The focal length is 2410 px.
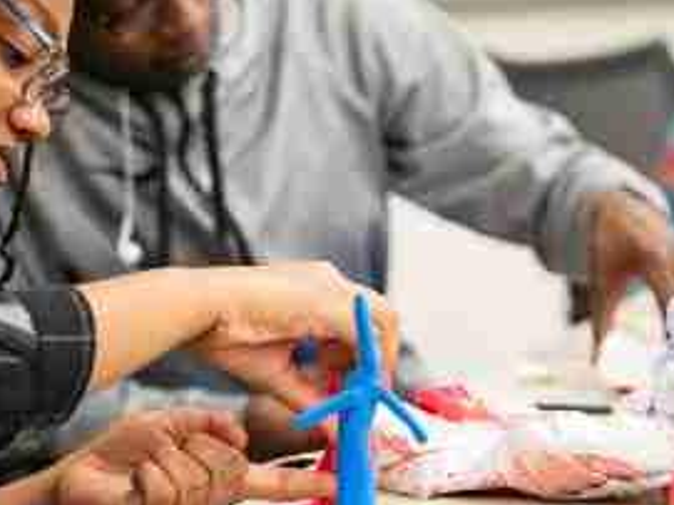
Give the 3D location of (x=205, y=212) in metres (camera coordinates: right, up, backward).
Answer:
(-0.12, 0.04, -2.27)

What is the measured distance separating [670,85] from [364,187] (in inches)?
39.8

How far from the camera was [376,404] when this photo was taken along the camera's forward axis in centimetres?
132

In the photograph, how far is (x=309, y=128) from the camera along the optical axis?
2.35 meters

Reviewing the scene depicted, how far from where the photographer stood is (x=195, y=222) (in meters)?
2.26

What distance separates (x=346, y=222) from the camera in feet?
7.74

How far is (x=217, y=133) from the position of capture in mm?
2284

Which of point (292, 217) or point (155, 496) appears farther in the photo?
point (292, 217)

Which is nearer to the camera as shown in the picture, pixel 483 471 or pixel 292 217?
pixel 483 471

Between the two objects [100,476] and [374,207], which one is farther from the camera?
[374,207]

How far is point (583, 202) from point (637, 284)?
0.86 ft

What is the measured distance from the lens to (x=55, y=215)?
2.23 m

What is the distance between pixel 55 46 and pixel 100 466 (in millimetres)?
258

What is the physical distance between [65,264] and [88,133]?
0.13 meters

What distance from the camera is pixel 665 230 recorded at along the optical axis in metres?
2.14

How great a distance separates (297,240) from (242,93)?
151 millimetres

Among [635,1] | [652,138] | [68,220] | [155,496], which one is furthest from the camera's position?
[635,1]

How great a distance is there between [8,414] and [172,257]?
0.88 m

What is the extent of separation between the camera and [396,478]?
4.82 feet

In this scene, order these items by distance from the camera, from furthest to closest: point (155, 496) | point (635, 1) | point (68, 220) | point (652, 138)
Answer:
1. point (635, 1)
2. point (652, 138)
3. point (68, 220)
4. point (155, 496)

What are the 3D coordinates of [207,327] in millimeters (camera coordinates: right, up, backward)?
(-79, -46, -1469)

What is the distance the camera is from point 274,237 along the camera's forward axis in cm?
232

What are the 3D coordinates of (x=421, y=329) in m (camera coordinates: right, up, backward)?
(0.15, -0.13, -4.14)
